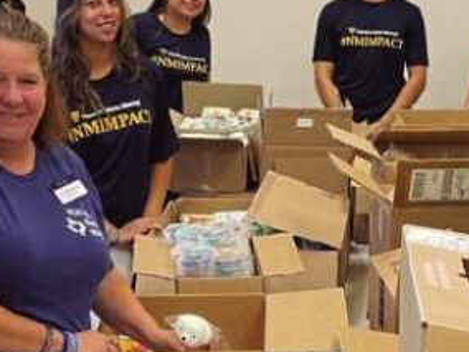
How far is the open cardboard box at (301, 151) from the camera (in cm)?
316.4
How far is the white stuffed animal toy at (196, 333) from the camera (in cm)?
185.4
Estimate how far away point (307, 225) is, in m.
2.605
